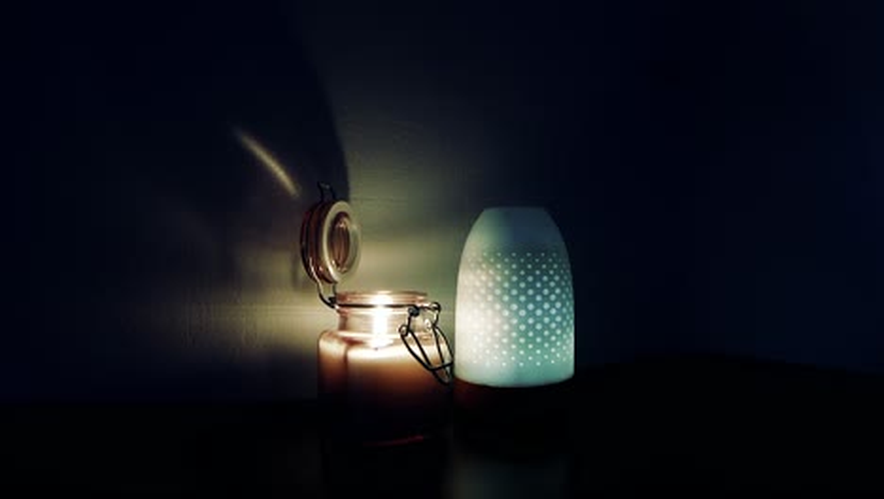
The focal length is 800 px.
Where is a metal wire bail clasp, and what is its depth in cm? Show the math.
Position in the image: (437, 337)
Endpoints: (414, 305), (446, 384)
Apparent size = √((446 − 414)² + (384 − 305)²) = 85 px
True size ≈ 5.8 cm
Depth = focal length × true size / apparent size = 800 × 5.8 / 85 = 54.6 cm
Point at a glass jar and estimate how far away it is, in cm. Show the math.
Position in the image: (384, 369)
Endpoints: (384, 292), (386, 443)
Apparent size = √((386 − 384)² + (443 − 292)²) = 151 px
True size ≈ 9.9 cm
Depth = focal length × true size / apparent size = 800 × 9.9 / 151 = 52.5 cm
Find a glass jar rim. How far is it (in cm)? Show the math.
Position in the image: (380, 297)
Endpoints: (335, 299), (425, 297)
Apparent size = √((425 − 335)² + (299 − 297)²) = 90 px
True size ≈ 6.3 cm
Depth = focal length × true size / apparent size = 800 × 6.3 / 90 = 56.0 cm
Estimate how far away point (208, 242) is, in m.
0.570
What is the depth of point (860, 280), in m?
0.752
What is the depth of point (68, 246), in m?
0.549
